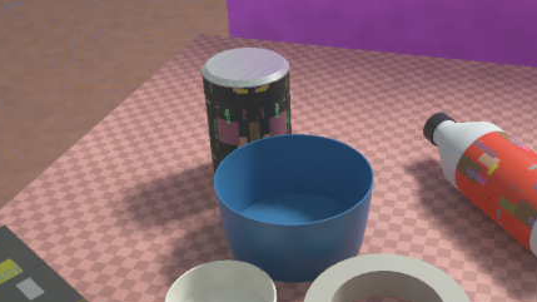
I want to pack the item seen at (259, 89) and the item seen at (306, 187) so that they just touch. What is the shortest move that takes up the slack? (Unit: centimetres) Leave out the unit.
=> 0.6
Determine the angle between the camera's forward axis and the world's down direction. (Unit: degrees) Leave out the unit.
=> 58
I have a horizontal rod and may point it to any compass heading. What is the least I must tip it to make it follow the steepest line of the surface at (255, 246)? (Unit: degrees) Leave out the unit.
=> 84
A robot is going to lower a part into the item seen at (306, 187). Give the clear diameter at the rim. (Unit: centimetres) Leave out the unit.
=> 11.9
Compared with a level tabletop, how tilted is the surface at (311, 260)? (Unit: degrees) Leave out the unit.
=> 83
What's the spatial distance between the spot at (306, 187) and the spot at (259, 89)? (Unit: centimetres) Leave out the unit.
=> 9.9
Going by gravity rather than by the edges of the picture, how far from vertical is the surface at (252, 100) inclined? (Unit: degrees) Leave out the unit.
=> 0
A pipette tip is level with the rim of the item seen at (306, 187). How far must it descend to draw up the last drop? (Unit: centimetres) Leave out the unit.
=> 5.6
